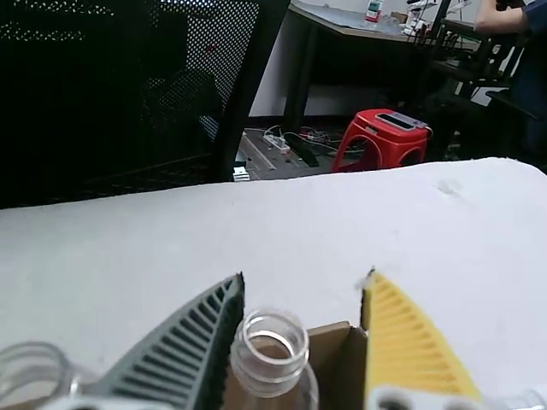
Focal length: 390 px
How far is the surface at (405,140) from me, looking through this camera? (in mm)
1471 millimetres.
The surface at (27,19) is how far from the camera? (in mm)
299 millimetres.
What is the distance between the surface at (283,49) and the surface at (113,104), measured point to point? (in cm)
181.3 centimetres.
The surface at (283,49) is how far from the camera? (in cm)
205.1 centimetres.
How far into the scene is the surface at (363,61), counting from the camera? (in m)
2.155 metres.
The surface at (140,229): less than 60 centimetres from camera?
Yes.
